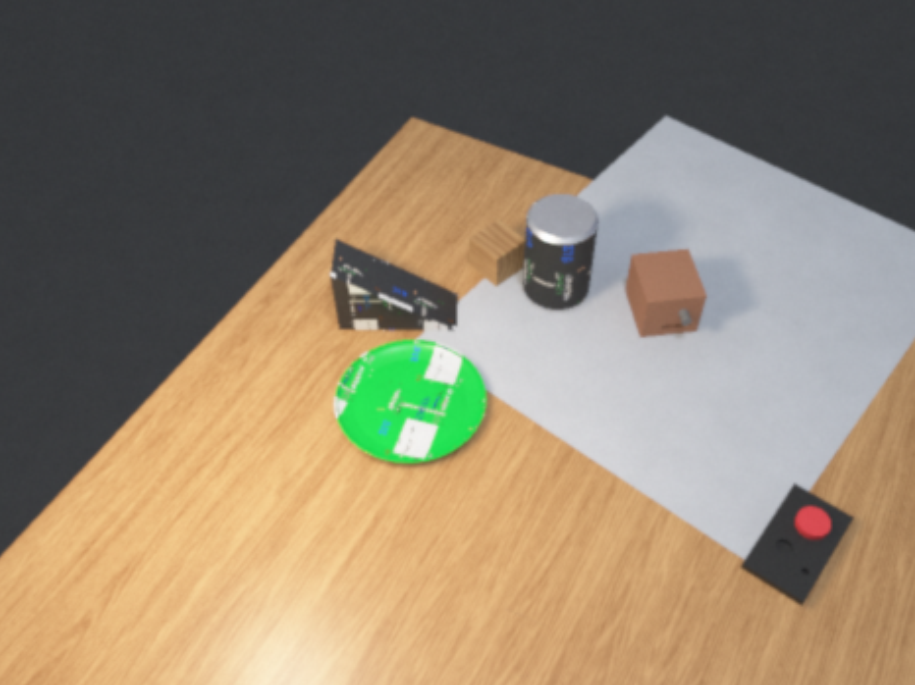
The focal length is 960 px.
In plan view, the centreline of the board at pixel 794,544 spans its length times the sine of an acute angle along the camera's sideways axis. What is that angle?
39°
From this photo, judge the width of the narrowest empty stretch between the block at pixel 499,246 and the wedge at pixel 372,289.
38 mm
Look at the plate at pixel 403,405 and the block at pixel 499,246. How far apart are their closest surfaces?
108 mm
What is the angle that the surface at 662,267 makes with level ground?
0°
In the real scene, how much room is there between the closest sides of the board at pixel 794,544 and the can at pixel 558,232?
294 mm
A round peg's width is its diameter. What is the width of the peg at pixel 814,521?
30 mm
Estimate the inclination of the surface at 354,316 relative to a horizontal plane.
90°
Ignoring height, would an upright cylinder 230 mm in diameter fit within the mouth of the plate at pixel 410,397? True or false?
false
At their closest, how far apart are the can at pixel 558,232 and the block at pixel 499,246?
9 mm
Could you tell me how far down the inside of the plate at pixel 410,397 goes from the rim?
9 mm
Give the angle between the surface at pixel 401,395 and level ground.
0°
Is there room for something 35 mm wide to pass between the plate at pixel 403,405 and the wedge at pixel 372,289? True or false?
false
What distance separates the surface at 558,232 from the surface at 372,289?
200 mm
